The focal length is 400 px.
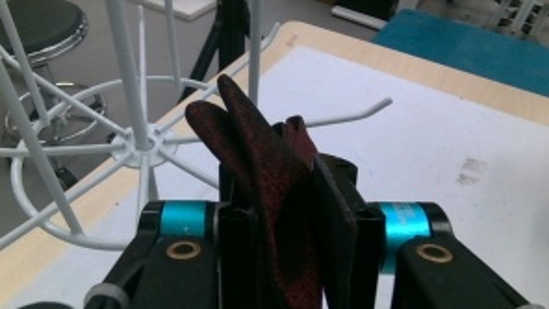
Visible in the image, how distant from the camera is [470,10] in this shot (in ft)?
7.945

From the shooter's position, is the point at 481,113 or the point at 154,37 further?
the point at 154,37

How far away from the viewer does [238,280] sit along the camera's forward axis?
0.265ft

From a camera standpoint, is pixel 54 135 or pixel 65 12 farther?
pixel 54 135

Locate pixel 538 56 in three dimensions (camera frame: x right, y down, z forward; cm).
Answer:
(99.8, -37.1, 161.1)

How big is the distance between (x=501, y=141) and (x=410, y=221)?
0.501 m

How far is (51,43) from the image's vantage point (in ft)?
3.198

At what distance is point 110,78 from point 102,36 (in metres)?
0.383

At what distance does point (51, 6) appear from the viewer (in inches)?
42.94

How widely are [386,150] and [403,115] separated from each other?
3.07 inches

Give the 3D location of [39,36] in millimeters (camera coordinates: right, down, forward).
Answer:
(-591, -299, 977)

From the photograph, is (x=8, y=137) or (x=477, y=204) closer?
(x=477, y=204)

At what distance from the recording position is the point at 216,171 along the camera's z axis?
1.425 feet

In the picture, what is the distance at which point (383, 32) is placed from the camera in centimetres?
168.6

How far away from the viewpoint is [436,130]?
20.45 inches

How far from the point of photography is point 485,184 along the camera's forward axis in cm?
45.6

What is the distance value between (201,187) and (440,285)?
37.0 cm
